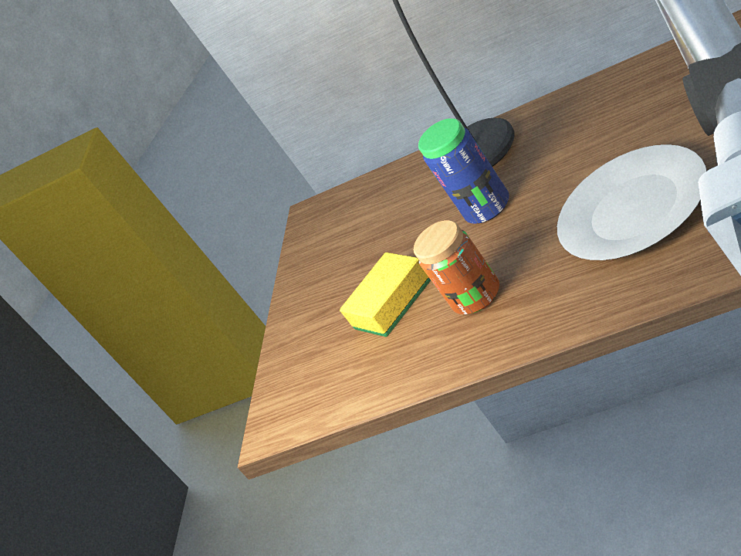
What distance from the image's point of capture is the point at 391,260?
6.248 ft

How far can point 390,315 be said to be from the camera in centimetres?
185.6

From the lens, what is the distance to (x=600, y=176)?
1.833 m

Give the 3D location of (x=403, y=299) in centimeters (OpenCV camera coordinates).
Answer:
(4.3, 2.8, 186.7)

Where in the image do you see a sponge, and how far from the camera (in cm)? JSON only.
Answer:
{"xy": [385, 294], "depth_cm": 185.6}

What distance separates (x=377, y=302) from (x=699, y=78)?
1.827ft

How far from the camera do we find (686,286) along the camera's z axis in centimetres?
161.6

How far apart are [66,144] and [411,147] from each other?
104.1 centimetres

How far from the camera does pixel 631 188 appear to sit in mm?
1795

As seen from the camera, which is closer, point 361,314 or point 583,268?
point 583,268

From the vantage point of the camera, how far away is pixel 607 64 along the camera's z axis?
2170mm

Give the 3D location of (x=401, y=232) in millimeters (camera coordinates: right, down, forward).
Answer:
(45, -64, 2017)

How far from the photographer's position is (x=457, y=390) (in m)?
1.710

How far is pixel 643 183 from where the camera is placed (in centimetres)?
178.8

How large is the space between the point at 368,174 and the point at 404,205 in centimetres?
14.0

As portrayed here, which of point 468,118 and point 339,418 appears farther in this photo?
point 468,118

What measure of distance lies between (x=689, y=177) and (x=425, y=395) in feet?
1.379

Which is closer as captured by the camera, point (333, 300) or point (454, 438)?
point (333, 300)
